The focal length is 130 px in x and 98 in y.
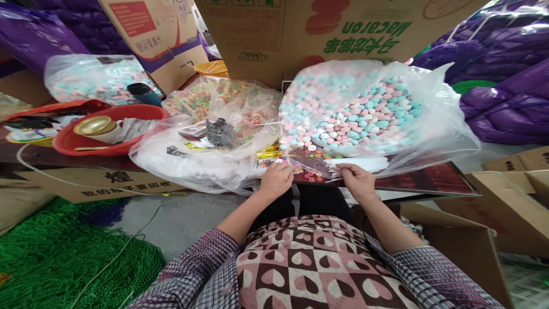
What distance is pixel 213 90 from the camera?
0.515m

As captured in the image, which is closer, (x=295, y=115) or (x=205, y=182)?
(x=205, y=182)

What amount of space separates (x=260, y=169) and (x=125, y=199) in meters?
1.260

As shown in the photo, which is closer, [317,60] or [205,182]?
[205,182]

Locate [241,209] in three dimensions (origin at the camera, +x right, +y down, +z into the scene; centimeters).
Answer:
(-7.0, 16.0, 29.5)

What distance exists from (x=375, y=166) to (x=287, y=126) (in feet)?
1.032

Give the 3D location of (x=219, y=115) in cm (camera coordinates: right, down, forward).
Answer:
(-20.5, -19.8, 51.4)

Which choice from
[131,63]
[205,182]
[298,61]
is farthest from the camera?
[131,63]

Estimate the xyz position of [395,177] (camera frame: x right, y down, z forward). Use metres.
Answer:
(0.350, 0.088, 0.382)

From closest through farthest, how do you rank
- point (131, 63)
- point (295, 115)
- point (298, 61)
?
point (295, 115)
point (298, 61)
point (131, 63)

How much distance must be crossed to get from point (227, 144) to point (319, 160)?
0.292 m

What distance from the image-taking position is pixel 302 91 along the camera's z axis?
449 millimetres

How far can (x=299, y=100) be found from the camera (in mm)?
444

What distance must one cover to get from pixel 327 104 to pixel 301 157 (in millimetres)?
224

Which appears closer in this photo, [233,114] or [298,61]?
[233,114]

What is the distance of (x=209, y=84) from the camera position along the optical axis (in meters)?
0.513

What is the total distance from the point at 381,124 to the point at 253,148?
0.369 m

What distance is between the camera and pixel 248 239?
31.0 cm

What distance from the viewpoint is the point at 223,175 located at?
0.373 metres

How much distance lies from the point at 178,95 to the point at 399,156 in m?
0.793

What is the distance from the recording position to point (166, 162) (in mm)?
329

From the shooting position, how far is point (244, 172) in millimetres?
360

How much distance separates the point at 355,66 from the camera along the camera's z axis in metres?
0.417
